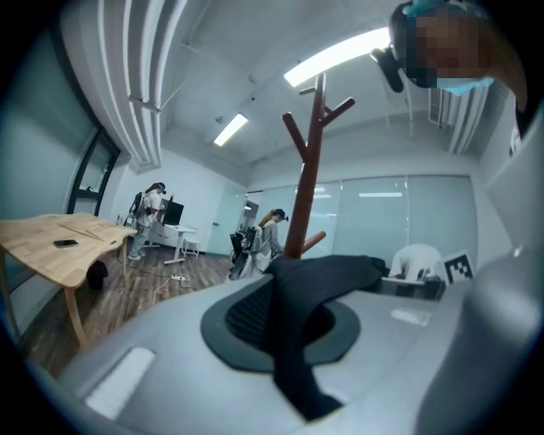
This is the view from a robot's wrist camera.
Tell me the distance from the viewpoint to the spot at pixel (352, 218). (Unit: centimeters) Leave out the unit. 203.1
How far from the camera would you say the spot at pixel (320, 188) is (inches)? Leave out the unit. 104.6
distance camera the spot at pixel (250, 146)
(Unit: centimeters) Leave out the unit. 370.5
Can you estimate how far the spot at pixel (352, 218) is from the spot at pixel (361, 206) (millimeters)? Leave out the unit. 282
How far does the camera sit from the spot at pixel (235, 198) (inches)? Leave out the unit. 173.8
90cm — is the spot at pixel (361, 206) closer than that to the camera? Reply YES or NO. NO
